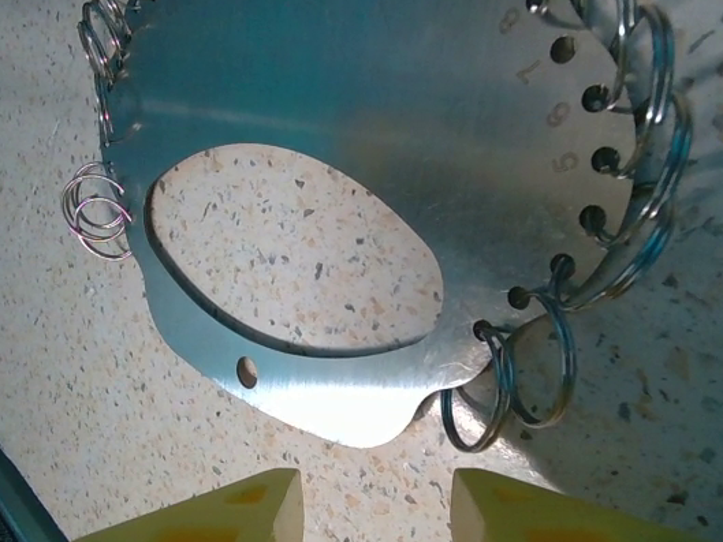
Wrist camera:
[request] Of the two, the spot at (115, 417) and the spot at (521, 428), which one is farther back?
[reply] spot at (115, 417)
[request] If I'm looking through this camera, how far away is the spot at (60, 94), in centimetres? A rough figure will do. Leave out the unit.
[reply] 22
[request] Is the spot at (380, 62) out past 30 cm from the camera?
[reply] No
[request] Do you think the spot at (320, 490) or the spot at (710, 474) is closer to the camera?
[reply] spot at (710, 474)
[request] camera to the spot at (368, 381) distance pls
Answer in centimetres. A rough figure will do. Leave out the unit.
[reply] 12
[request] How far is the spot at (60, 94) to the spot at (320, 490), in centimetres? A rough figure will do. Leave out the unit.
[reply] 19
